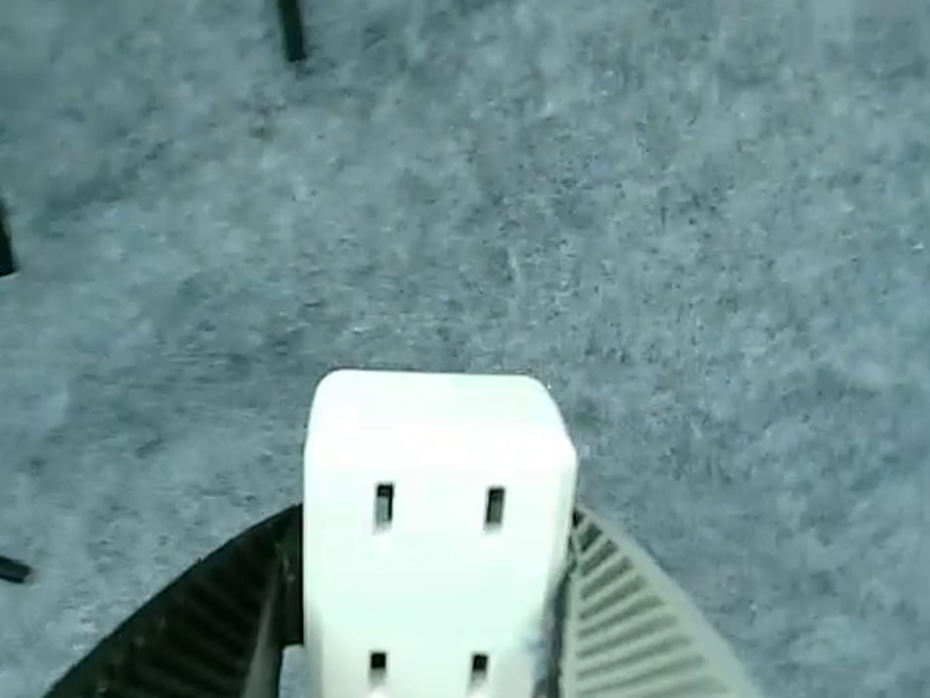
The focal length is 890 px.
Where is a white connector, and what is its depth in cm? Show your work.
Location: (436, 474)
Endpoints: (304, 577), (553, 585)
Size in pixels = sqrt((553 - 304)**2 + (585 - 577)**2) = 249 px
Real size ~ 3.2 cm
Depth = focal length * real size / size in pixels = 890 * 3.2 / 249 = 11.4 cm
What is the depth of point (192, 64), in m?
0.165
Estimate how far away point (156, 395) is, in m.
0.183
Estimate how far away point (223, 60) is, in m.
0.165
